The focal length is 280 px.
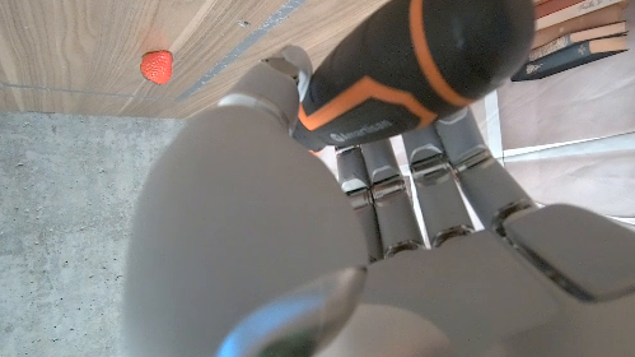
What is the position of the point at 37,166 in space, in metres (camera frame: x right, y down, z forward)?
(-0.661, -0.026, 0.738)

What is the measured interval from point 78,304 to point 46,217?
21.5cm

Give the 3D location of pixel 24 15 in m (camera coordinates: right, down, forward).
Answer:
(-0.318, -0.163, 0.342)

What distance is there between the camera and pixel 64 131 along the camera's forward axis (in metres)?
0.77

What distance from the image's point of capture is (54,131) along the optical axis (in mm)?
755

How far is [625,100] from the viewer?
0.30m

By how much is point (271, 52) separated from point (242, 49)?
4.7 centimetres

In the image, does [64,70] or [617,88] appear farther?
[64,70]

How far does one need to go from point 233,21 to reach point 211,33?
0.05 m

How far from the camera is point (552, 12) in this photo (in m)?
0.34

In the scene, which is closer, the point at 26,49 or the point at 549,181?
the point at 549,181

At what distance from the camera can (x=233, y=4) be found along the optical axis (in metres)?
0.34

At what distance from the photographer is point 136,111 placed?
2.629ft

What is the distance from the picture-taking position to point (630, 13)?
29.0 centimetres

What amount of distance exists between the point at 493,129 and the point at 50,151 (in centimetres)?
97.4

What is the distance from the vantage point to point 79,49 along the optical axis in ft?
1.40

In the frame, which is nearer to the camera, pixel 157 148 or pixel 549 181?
pixel 549 181
